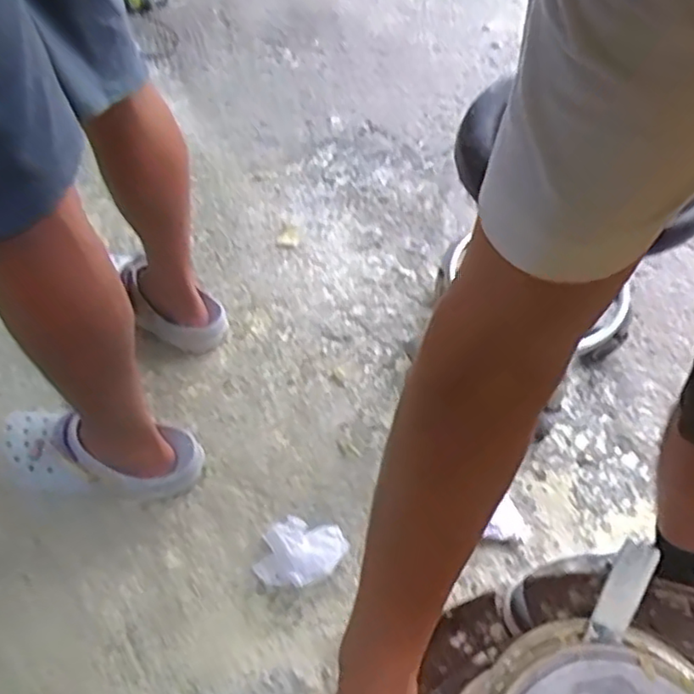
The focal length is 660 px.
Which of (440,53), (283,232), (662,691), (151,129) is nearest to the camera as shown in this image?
(662,691)

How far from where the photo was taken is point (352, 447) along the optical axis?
0.98 m

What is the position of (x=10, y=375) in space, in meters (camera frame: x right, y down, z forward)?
(-0.518, 0.044, 1.013)

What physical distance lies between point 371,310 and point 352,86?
0.74m

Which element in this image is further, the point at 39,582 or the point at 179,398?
the point at 179,398

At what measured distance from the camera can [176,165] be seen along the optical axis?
0.89m

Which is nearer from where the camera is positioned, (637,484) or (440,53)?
(637,484)

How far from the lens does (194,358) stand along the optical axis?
41.50 inches

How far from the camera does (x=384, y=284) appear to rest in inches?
46.98

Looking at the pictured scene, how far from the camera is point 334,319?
1139 mm

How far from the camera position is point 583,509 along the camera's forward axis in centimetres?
93.1

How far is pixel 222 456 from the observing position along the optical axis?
959 mm

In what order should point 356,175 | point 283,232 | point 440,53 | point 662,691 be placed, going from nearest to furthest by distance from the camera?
1. point 662,691
2. point 283,232
3. point 356,175
4. point 440,53

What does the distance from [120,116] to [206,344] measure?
429 millimetres

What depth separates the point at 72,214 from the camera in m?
0.57

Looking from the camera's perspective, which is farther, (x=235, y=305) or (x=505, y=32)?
(x=505, y=32)

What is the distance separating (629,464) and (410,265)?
0.51 m

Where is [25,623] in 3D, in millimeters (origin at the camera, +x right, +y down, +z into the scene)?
(-403, 345, 823)

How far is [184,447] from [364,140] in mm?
861

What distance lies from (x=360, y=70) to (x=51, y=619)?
1390mm

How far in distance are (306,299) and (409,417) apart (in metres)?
0.82

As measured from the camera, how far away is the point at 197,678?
0.78 m

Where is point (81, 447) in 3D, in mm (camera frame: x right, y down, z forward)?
(-348, 132, 864)
